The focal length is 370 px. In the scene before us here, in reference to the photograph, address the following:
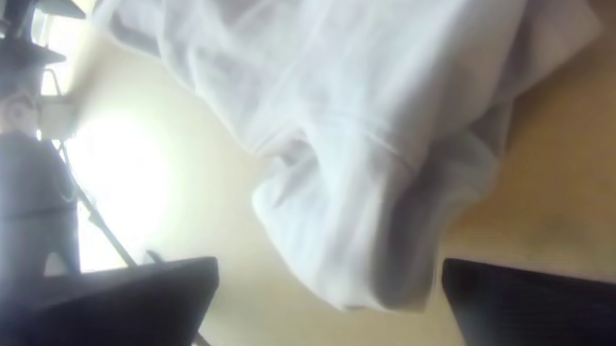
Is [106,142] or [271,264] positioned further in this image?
[106,142]

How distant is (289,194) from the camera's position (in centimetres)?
16.5

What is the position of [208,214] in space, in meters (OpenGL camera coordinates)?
(-0.080, -0.033, -0.285)

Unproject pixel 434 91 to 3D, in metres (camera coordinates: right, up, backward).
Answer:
(0.038, 0.025, -0.105)

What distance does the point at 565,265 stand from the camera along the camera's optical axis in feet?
0.455

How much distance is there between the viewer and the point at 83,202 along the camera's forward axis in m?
0.466

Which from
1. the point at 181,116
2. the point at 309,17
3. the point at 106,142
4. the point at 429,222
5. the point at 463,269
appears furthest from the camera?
the point at 106,142

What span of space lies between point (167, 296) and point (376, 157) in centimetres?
7.2

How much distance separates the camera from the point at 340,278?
131mm

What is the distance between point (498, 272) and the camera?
0.249 ft

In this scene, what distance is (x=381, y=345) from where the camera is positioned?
7.95 inches

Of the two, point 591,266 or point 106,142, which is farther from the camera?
point 106,142

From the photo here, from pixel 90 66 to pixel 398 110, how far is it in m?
0.490

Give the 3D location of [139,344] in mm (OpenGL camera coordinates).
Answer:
(-37, -37, -67)

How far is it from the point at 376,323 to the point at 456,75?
0.156 metres

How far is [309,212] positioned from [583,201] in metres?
0.127

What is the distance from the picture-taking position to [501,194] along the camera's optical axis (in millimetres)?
157

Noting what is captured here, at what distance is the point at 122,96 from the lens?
1.210 ft

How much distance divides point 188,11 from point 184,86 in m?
0.069

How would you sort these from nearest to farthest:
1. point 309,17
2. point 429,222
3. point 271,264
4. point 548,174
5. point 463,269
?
point 463,269 → point 429,222 → point 548,174 → point 309,17 → point 271,264

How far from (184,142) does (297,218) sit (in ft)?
0.590

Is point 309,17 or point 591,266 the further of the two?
point 309,17

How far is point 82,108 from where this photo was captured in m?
0.459
